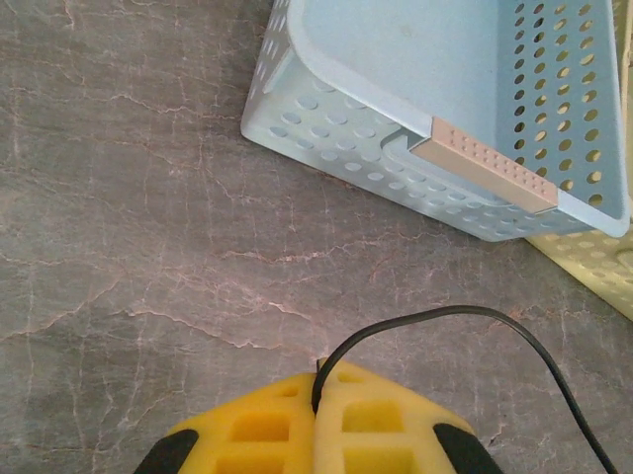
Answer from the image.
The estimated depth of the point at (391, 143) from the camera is 167 mm.
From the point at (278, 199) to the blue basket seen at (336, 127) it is 54 mm.
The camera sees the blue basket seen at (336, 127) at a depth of 170 mm.
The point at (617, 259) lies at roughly 264 mm from the camera.
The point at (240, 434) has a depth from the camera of 66 mm.
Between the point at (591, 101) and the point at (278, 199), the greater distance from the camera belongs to the point at (591, 101).
